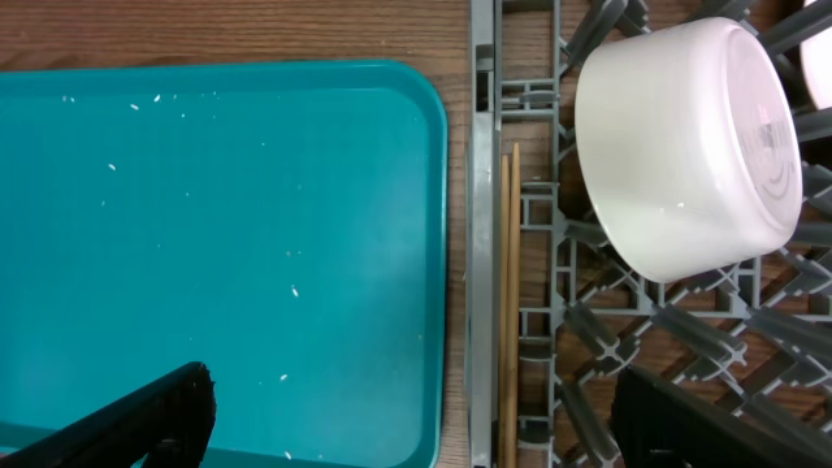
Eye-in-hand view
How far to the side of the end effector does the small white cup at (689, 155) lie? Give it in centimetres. It comes to 10.0 cm to the right.
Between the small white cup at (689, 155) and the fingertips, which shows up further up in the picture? The small white cup at (689, 155) is further up in the picture.
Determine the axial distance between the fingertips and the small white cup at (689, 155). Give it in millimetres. Still 78 mm.
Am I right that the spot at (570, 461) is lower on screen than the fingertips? Yes.
